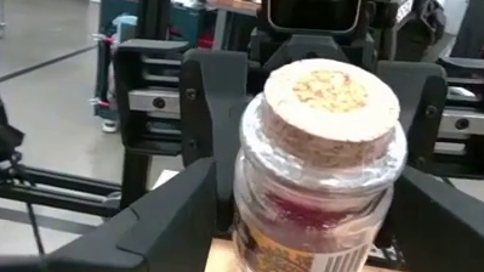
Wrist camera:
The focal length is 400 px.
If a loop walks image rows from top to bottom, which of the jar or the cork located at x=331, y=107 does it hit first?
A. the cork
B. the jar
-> A.
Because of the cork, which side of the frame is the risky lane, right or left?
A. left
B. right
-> B.
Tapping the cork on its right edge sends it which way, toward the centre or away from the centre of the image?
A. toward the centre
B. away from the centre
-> A.
